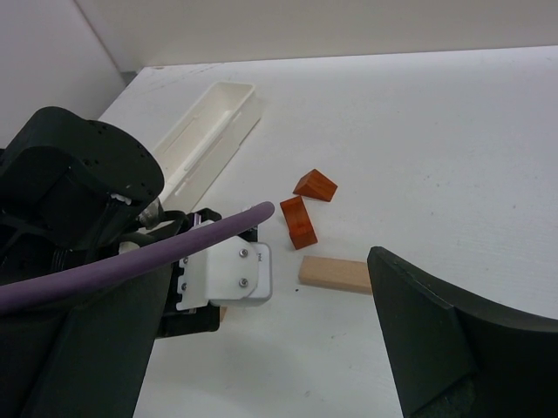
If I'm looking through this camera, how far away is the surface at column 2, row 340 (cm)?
6.0 cm
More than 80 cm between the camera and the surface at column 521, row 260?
nope
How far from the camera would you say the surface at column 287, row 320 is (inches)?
15.1 in
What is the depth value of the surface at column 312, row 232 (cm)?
41.4 cm
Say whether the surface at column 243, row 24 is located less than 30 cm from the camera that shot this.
nope
